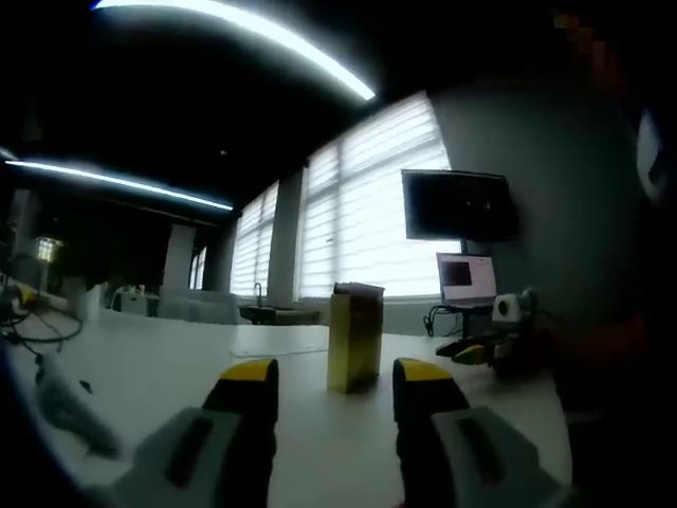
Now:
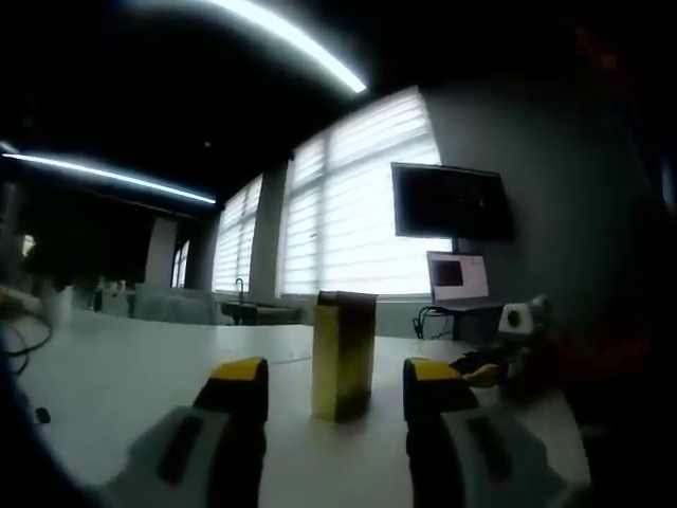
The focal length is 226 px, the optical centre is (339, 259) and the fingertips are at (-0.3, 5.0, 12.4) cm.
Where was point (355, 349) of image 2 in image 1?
[364, 337]
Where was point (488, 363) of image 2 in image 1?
[475, 344]
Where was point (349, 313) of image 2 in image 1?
[359, 301]
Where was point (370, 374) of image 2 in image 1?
[378, 360]
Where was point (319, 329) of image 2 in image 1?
[334, 323]
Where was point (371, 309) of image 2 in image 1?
[379, 299]
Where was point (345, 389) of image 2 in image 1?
[355, 372]
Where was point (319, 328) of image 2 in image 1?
[334, 323]
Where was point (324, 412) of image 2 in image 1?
[338, 386]
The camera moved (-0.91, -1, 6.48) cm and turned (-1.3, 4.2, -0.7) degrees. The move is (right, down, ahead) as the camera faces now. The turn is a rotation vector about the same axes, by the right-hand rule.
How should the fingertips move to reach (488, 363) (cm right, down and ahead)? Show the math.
Match in image 1: (475, 344)
Lens distortion: too large to triangulate
Depth ≈ 22.2 cm
Right of the camera ≈ 19.2 cm
Down from the camera ≈ 13.5 cm
Offset = (right, down, depth) - fingertips = (19.2, 13.5, 22.2) - (-0.3, 5.0, 12.4) = (19.5, 8.5, 9.8) cm
Between the fingers? no
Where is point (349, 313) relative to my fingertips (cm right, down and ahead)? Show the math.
Match in image 1: (359, 301)
Lens distortion: small
Corrected for the turn = (359, 301) rotated by (1.3, -4.2, 0.7) degrees = (342, 296)
Parallax in y = 296 - 313 = -17 px
Pixels from centre = 296 - 259 = 37 px
Depth = (focal length * move down - pixels from centre * move ahead) / parallax = (226 * (-1) - 37 * 6.48) / (-17) = (-226 - 239.76) / (-17) = -465.76 / (-17) = 27.4 cm
Right of the camera ≈ 1.2 cm
Down from the camera ≈ 6.8 cm
Offset = (right, down, depth) - fingertips = (1.2, 6.8, 27.4) - (-0.3, 5.0, 12.4) = (1.5, 1.8, 15.0) cm
Between the fingers? no
